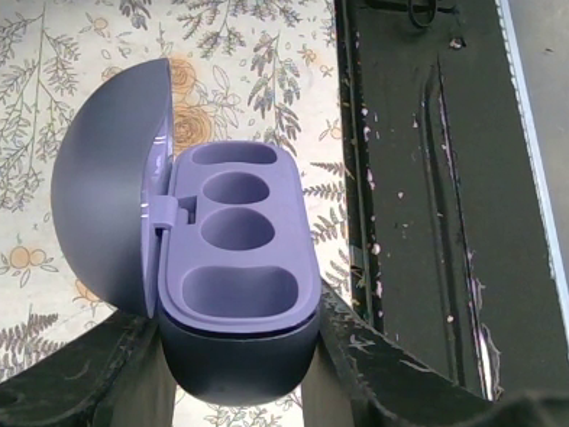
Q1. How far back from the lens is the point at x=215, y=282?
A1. 10.3 cm

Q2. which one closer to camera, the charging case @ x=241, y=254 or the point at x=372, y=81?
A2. The charging case @ x=241, y=254

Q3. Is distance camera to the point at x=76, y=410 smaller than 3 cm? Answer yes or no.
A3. No

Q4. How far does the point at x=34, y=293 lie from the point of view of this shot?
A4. 34.3 cm

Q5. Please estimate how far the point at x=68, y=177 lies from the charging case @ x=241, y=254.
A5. 3.1 cm

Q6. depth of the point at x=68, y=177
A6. 9.6 cm

